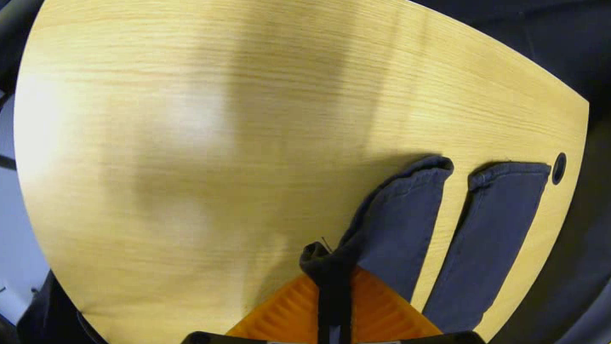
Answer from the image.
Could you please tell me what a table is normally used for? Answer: Working, eating or placing things on.
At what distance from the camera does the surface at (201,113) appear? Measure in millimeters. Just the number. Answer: 123
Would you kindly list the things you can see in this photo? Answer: I can see a light wood-grain table, dark folded fabric, and a gripper with orange and black parts.
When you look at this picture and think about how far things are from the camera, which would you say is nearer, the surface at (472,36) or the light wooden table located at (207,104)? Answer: light wooden table located at (207,104)
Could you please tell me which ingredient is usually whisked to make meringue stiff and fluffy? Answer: Egg whites.
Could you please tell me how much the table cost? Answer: I can't tell from the photo.
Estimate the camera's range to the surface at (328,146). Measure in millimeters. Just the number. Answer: 145
